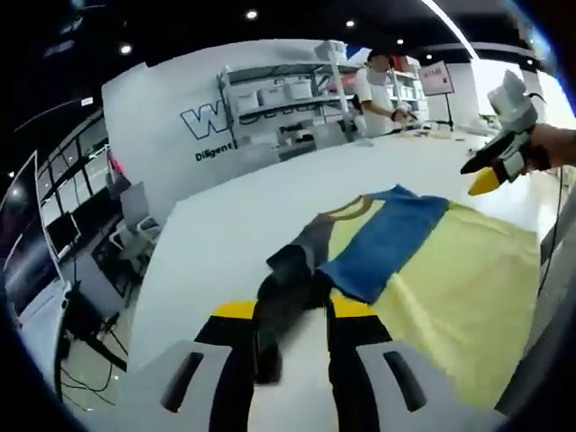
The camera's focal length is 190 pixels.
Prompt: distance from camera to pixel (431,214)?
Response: about 296mm

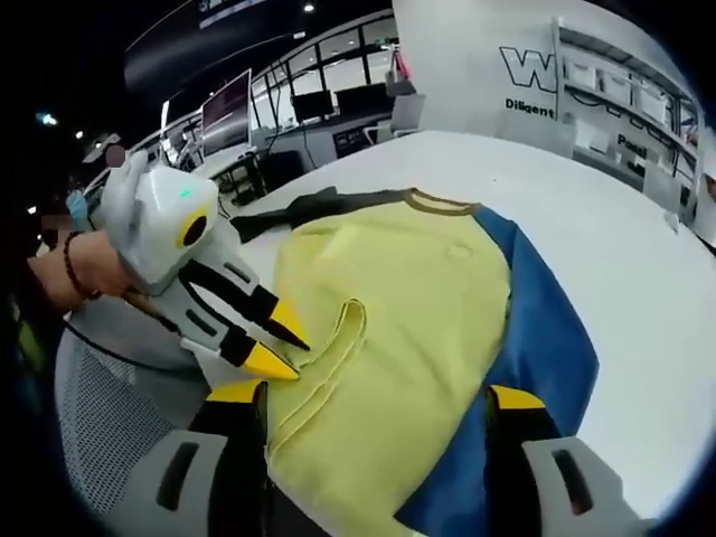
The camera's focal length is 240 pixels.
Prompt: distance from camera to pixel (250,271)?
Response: about 186mm

